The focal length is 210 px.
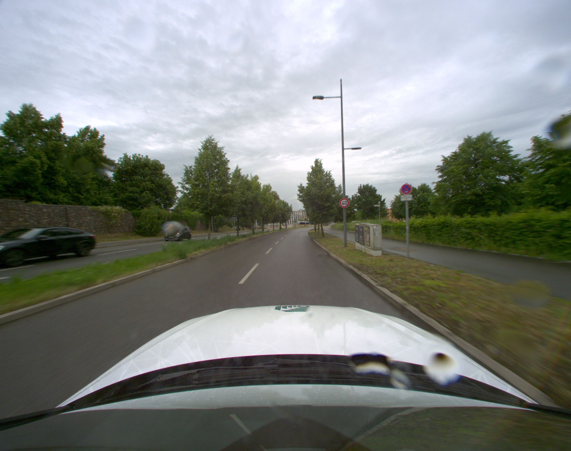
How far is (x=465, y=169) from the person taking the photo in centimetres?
2089

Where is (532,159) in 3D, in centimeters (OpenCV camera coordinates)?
(2089, -551, 1832)

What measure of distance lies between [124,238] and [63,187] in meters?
8.81

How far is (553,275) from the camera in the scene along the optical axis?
16.5 ft

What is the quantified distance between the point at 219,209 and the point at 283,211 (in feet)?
114

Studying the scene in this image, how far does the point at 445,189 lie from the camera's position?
75.1 feet

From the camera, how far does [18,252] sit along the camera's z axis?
8.76m

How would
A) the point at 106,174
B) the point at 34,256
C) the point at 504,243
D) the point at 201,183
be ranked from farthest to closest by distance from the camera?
1. the point at 106,174
2. the point at 201,183
3. the point at 34,256
4. the point at 504,243

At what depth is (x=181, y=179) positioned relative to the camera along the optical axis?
14.6 meters

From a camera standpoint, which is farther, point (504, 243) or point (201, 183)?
point (201, 183)

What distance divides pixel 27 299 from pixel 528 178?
28.7m

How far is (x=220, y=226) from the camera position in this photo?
47.9 m

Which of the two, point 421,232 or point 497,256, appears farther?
point 421,232

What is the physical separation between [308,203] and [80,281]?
21.6 meters

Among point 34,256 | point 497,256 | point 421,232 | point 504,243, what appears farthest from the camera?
point 421,232

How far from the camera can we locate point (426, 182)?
43.6 meters

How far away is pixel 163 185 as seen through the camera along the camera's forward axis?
33663 millimetres

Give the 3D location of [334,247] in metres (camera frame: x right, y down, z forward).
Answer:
(2.80, 1.44, 13.24)

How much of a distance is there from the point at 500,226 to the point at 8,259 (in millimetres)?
19771

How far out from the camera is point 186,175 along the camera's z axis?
14.3 meters

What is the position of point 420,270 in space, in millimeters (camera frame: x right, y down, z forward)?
(3750, 1300, 6112)

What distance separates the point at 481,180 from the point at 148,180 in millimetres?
42551
